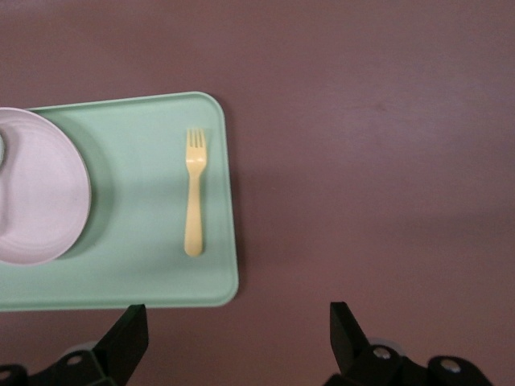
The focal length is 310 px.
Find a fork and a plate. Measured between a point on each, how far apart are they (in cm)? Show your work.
Fork: pixel (195, 138), depth ≈ 37.2 cm
Plate: pixel (45, 190), depth ≈ 39.5 cm
Difference across the image ≈ 20.7 cm
Depth difference = 39.5 − 37.2 = 2.3 cm
Distance = √(difference across the image² + depth difference²) = √(20.7² + 2.3²) = 20.8 cm
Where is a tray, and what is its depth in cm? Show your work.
Location: (127, 259)
Edge pixels: (115, 100), (119, 307)
Span in pixels = √((119 − 115)² + (307 − 100)²) = 207 px
Physical span ≈ 26.8 cm
Distance = focal length × physical span ÷ span in pixels = 310 × 26.8 ÷ 207 = 40.1 cm
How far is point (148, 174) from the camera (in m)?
0.385
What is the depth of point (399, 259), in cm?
37.1
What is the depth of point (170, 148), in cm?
37.7
